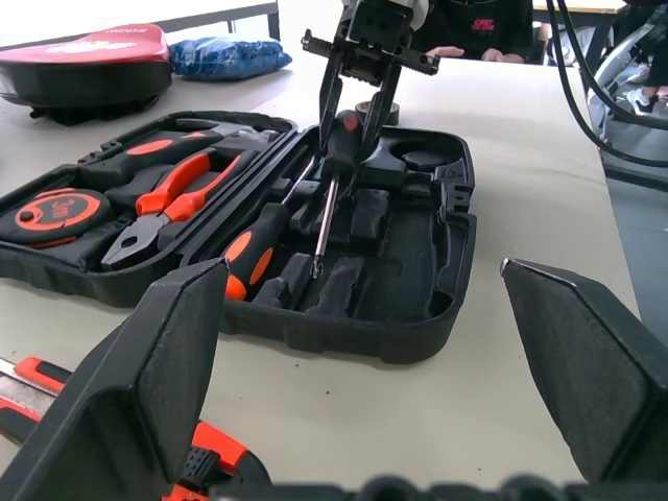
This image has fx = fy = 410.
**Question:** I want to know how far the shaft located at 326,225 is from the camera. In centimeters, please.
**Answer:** 23.3 cm

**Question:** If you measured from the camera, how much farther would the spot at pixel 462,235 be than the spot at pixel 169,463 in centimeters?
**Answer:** 15.5 cm

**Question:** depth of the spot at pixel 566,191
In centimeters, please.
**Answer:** 31.6 cm

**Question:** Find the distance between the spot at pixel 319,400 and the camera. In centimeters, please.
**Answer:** 16.7 cm

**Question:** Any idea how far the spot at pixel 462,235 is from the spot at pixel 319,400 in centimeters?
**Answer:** 11.8 cm

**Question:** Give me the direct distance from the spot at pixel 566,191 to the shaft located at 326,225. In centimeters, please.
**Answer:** 20.5 cm

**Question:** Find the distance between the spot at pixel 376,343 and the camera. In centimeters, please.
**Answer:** 16.9 cm

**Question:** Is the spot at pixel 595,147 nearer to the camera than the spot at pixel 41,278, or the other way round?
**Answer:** the spot at pixel 41,278

